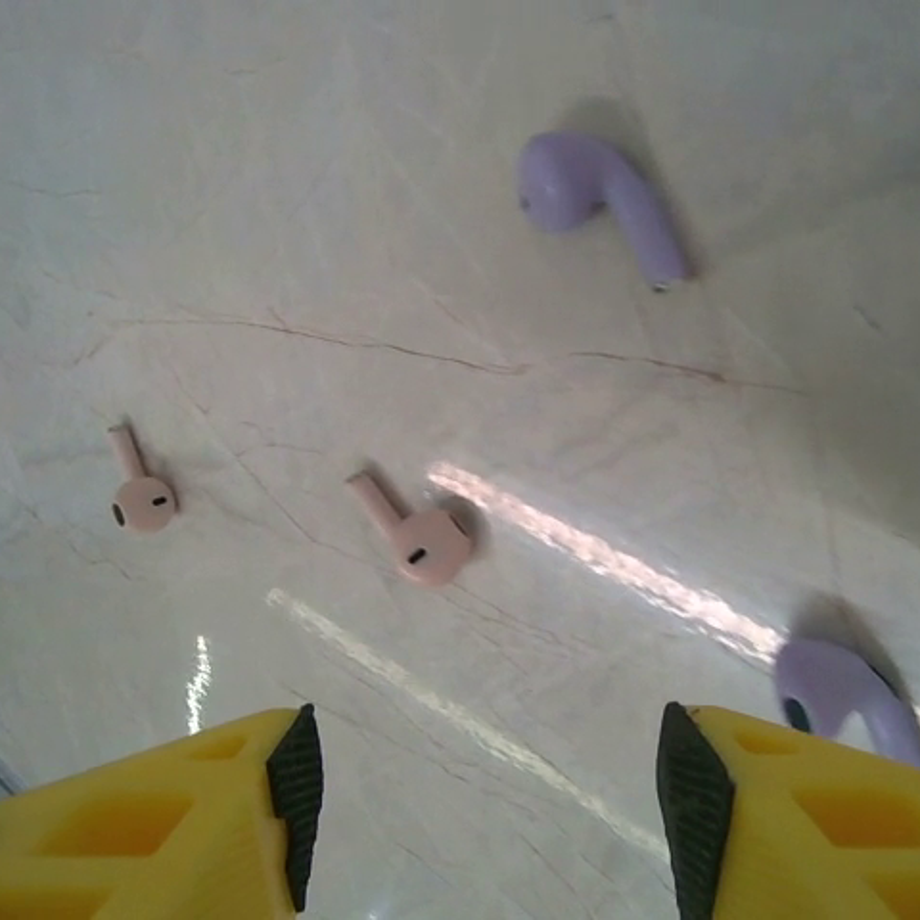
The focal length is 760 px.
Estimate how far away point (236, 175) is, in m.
0.17
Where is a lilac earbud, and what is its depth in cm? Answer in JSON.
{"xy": [600, 194], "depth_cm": 11.8}
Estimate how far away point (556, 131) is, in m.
0.12
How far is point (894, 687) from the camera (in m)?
0.12
